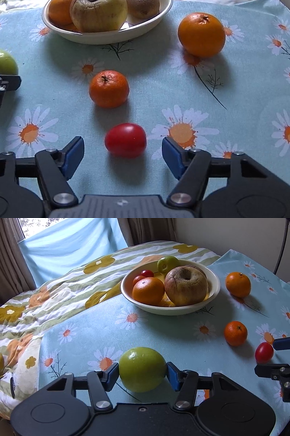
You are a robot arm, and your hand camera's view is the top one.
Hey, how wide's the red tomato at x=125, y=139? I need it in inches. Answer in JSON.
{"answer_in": 1.4}
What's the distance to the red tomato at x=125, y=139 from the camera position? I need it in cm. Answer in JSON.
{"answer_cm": 15.6}
